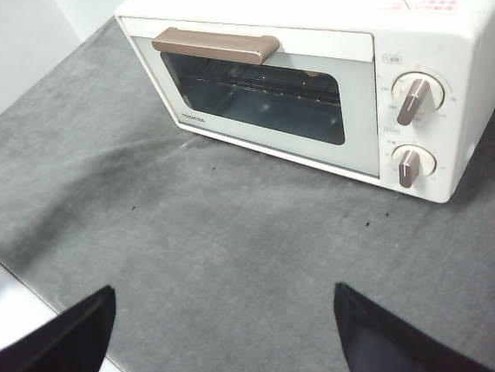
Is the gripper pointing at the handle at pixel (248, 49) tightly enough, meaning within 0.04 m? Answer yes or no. no
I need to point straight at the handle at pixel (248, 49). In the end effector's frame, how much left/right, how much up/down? right by 20 mm / up by 73 mm
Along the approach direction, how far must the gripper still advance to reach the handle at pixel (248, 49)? 244 mm
